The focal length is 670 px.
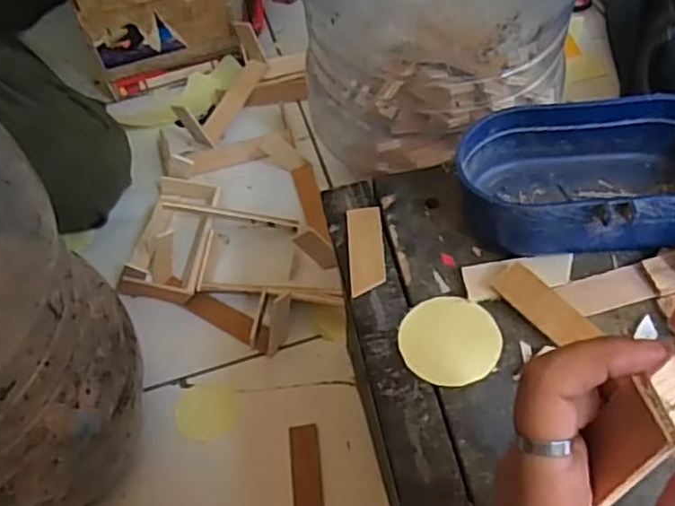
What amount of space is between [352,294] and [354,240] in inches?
1.51

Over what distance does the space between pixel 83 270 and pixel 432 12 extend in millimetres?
441

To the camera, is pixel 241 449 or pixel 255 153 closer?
pixel 241 449

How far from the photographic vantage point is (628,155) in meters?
0.418

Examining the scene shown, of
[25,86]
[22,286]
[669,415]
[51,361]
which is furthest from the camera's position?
[25,86]

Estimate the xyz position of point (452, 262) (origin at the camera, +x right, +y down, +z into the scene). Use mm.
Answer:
(68, 6, 394)

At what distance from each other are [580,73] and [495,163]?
423 millimetres

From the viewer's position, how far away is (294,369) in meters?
0.604

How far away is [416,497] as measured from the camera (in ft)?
1.040

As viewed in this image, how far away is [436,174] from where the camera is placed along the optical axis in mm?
436

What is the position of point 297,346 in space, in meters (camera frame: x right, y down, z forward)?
(-0.036, 0.086, 0.620)

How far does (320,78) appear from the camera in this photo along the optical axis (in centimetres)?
60.9

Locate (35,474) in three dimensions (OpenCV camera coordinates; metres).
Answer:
(-0.190, 0.140, 0.434)

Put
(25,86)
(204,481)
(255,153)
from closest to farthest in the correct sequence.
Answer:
(204,481), (25,86), (255,153)

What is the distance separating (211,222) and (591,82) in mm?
452

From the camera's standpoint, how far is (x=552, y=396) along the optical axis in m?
0.197

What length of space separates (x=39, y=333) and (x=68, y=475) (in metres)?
0.114

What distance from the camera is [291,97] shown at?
78.9 centimetres

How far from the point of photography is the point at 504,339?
0.361 metres

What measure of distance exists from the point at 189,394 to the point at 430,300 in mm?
290

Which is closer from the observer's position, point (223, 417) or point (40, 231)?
point (40, 231)

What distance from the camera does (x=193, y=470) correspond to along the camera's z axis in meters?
0.548

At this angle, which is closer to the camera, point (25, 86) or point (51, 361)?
point (51, 361)
